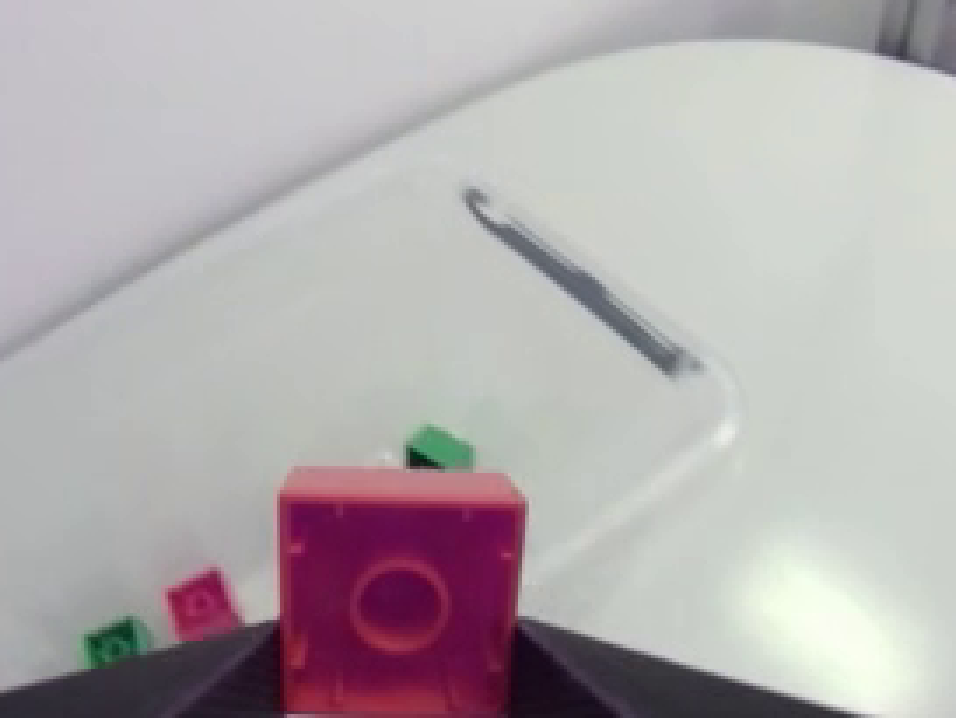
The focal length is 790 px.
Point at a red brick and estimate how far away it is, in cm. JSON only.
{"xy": [400, 586], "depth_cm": 9.9}
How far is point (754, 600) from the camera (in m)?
0.363
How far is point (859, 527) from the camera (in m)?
0.377
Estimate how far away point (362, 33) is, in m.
0.573
